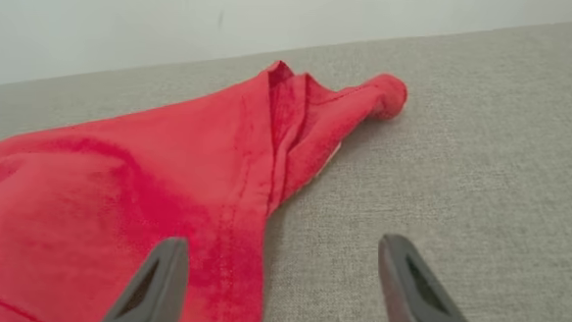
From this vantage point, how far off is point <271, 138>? 25.4 cm
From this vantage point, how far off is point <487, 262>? 18.5 cm
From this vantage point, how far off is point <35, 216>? 18.1 cm
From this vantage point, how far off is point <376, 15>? 57.9 cm
